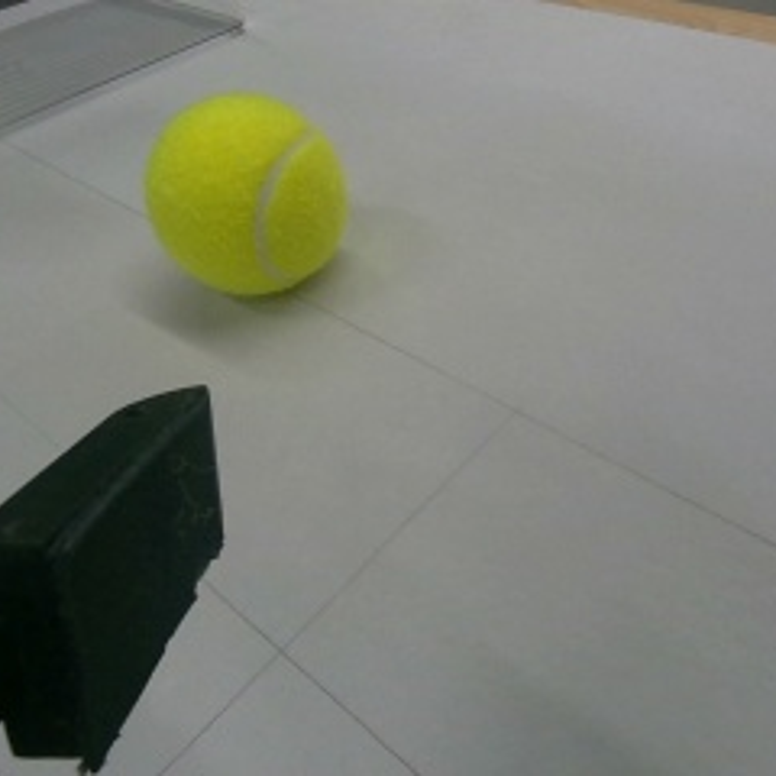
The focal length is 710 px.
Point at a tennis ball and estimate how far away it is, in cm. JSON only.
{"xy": [240, 172], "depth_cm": 21.3}
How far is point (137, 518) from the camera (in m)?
0.072
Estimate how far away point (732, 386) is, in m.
0.210
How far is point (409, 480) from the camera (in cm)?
19.5
